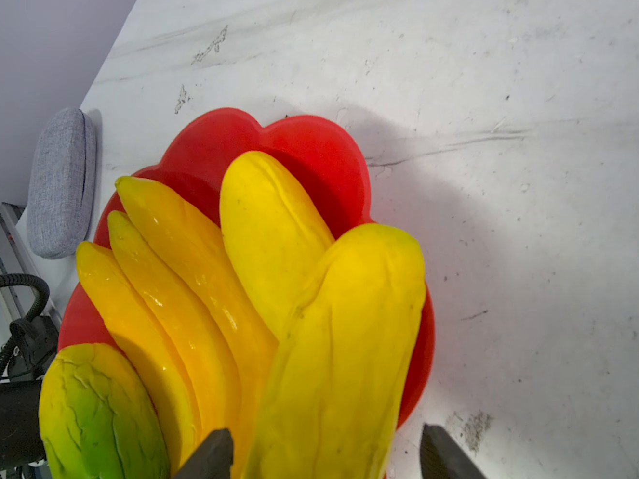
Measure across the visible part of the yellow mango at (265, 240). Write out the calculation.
Physical size ≈ 5.1 cm
Edge pixels: (231, 261), (316, 210)
Size in the image = √((316 - 231)² + (261 - 210)²) = 99 px
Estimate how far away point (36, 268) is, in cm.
36.9
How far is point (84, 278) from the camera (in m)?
0.215
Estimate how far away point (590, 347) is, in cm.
14.4
